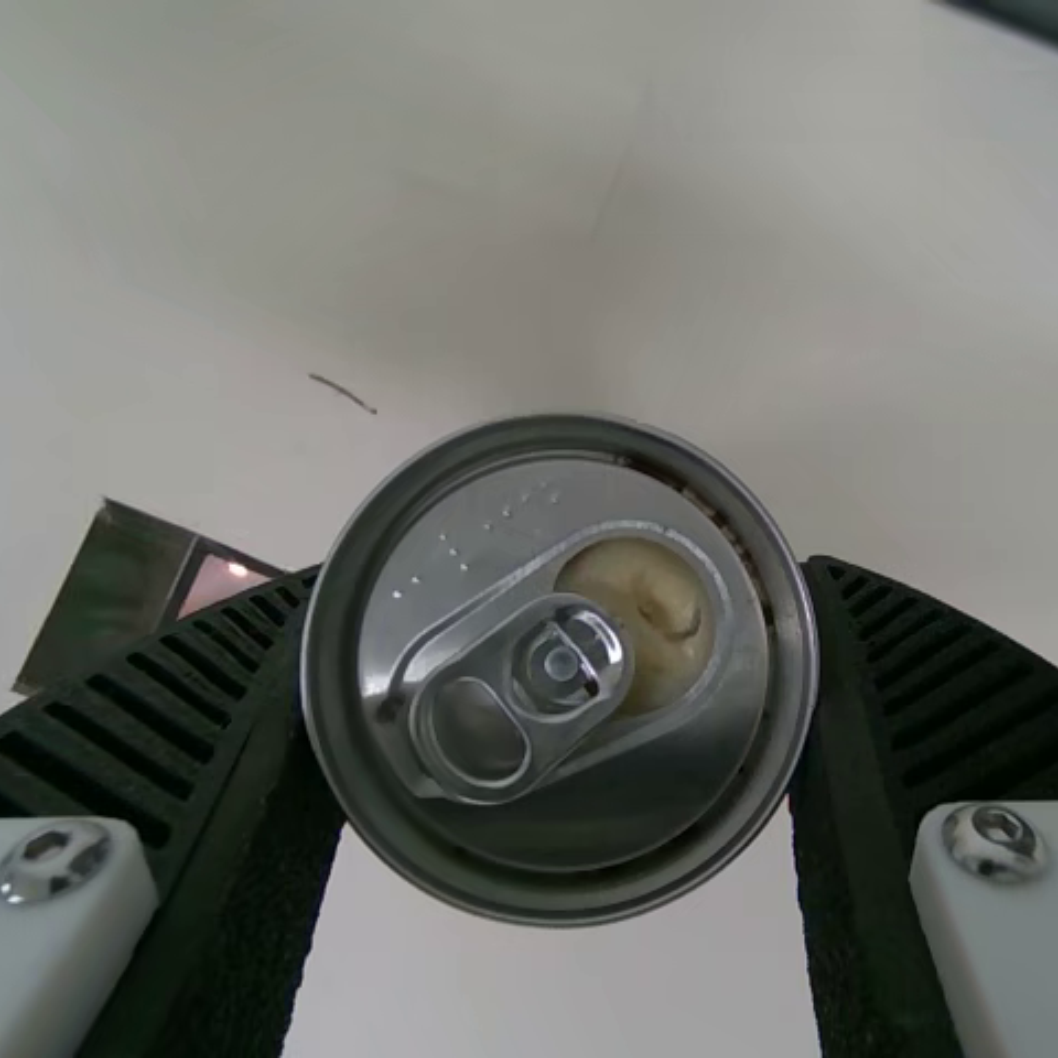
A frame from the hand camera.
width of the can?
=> 5.4 cm
